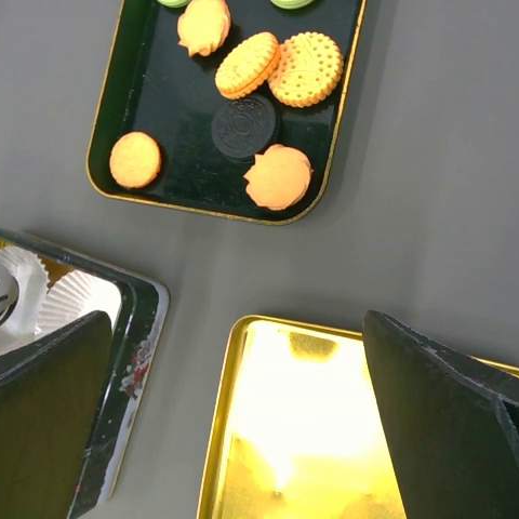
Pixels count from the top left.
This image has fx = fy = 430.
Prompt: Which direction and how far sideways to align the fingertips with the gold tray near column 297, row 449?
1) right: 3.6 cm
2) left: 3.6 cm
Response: 1) right: 3.6 cm

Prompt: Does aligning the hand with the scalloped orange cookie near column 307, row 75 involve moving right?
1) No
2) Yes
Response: 2) Yes

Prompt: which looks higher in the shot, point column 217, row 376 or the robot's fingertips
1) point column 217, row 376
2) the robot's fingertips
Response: 2) the robot's fingertips

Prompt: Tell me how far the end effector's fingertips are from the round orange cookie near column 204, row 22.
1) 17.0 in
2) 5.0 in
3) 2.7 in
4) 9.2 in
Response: 4) 9.2 in

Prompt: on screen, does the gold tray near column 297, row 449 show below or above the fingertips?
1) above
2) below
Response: 2) below

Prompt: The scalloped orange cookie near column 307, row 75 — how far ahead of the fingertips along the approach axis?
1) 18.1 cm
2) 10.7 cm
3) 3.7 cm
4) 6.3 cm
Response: 1) 18.1 cm

